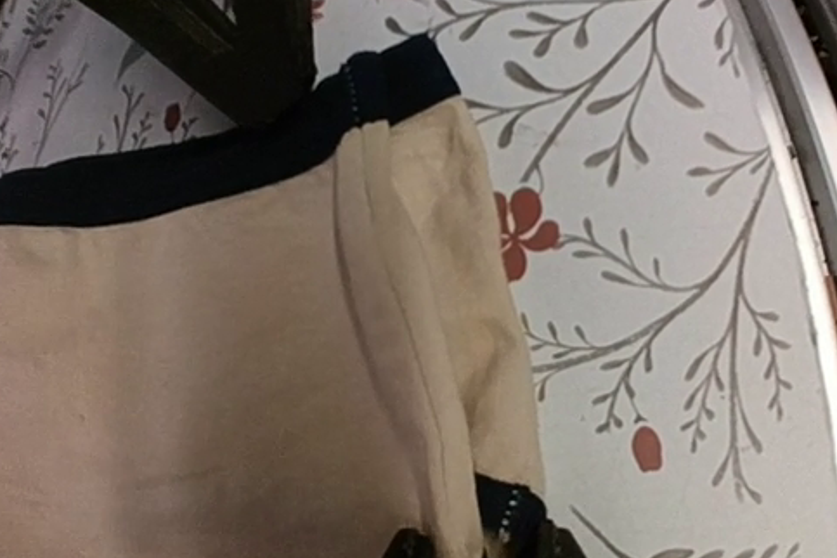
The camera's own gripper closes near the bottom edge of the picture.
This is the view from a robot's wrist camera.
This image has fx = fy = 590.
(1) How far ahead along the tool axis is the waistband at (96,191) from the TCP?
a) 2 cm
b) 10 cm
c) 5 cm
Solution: c)
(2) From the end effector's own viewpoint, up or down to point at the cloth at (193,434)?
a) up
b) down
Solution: a)
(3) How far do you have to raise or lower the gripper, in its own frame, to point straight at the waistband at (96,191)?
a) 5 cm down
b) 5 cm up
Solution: b)
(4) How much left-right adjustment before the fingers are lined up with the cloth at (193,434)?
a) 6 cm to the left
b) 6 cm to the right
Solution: a)
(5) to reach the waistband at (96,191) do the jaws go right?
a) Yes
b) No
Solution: b)
